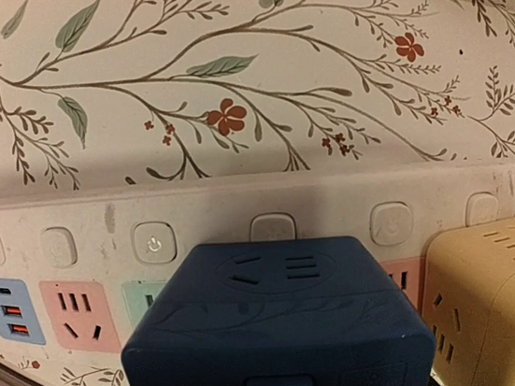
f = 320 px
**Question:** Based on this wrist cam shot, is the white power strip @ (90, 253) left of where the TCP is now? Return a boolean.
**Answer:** True

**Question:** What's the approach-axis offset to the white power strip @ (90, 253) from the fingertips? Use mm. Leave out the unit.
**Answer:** 21

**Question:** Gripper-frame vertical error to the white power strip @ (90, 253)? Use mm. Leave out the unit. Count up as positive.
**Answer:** 24

